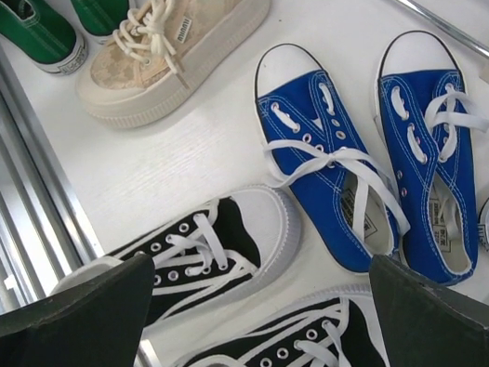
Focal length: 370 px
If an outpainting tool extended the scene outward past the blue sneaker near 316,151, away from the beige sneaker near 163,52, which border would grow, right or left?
right
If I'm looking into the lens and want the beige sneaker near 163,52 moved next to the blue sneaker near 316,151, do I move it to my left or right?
left
